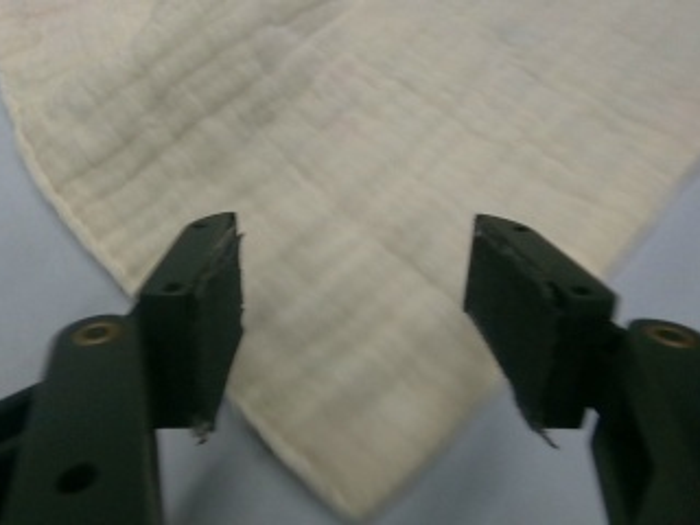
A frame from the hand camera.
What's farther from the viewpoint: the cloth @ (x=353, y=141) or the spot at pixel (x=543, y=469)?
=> The cloth @ (x=353, y=141) is deeper.
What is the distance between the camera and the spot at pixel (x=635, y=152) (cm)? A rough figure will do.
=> Close to 16 cm.
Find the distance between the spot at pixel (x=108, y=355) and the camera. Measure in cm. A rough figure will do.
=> It's roughly 7 cm from the lens.
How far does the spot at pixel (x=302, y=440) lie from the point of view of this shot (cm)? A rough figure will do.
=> Looks like 11 cm.
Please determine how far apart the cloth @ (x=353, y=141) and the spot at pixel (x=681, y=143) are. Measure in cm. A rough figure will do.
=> They're about 11 cm apart.
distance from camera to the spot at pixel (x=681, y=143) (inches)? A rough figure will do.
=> Depth: 6 in.
